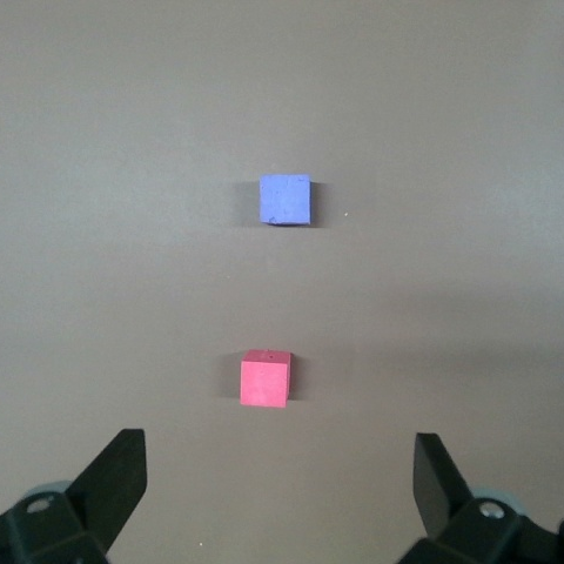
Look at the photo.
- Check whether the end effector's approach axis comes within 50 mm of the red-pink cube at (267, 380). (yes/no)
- no
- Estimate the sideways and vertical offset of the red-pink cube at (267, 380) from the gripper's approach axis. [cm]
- left 4.5 cm, then down 9.5 cm
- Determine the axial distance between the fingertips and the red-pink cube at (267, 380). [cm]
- 41.8 cm
